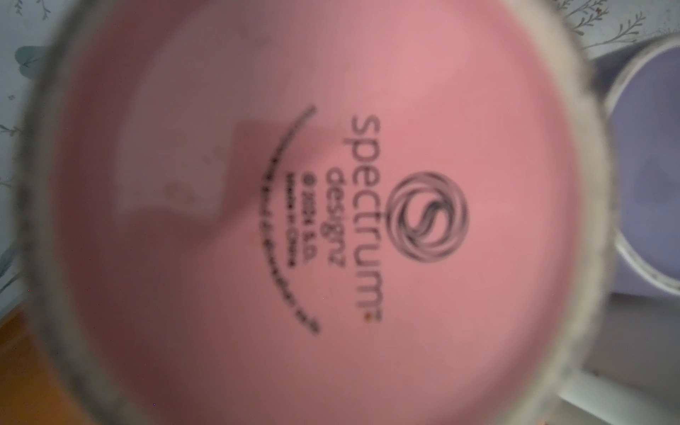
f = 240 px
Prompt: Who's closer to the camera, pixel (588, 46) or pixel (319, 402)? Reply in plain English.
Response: Between pixel (319, 402) and pixel (588, 46), the nearer to the camera turns out to be pixel (319, 402).

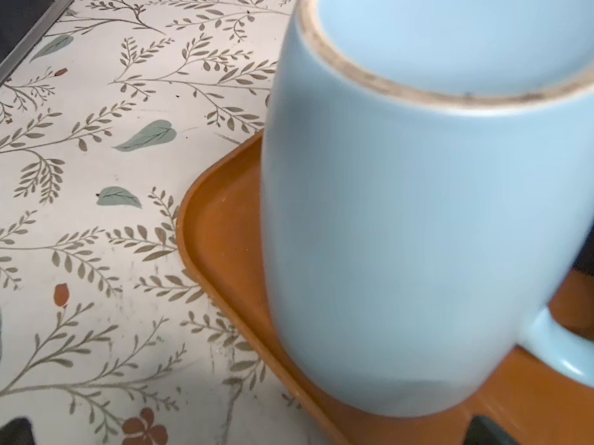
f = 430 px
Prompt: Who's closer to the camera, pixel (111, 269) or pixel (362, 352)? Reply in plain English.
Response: Between pixel (362, 352) and pixel (111, 269), the nearer to the camera turns out to be pixel (362, 352).

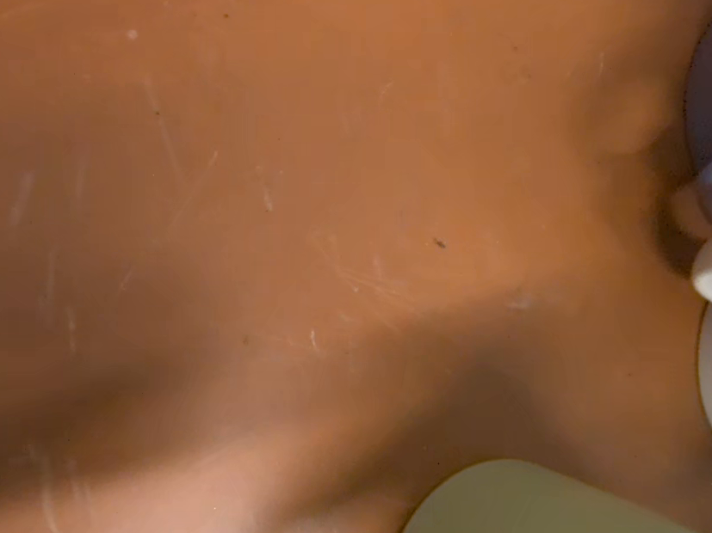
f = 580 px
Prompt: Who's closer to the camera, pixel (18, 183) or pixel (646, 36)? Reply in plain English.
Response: Between pixel (646, 36) and pixel (18, 183), the nearer to the camera turns out to be pixel (18, 183).

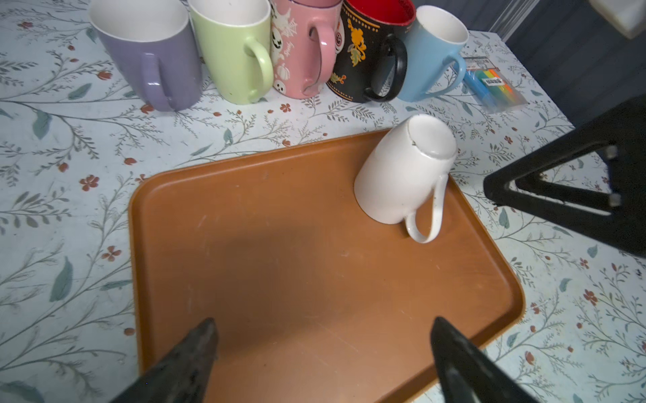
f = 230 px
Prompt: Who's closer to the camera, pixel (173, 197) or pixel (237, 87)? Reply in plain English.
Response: Between pixel (237, 87) and pixel (173, 197), the nearer to the camera turns out to be pixel (173, 197).

